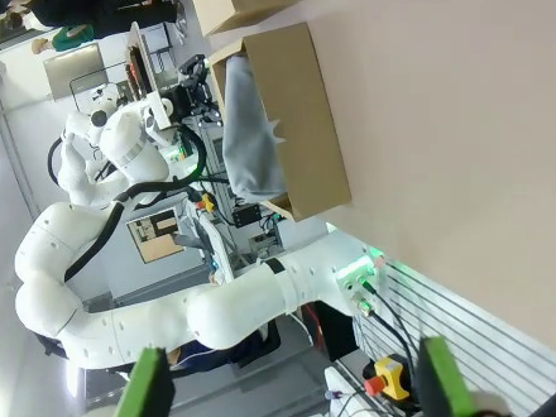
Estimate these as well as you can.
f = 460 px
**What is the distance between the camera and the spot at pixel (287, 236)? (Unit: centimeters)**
I'd estimate 259.2 cm.

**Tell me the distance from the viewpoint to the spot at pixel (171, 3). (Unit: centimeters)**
Somewhere near 443.6 cm.

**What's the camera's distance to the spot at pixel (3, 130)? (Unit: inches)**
The depth is 191.2 in.

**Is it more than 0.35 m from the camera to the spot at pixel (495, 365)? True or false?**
True.

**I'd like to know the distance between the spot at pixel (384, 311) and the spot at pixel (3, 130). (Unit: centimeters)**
Best guess: 547.7 cm.

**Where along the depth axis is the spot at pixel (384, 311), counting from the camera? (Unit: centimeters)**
Roughly 90.9 cm.

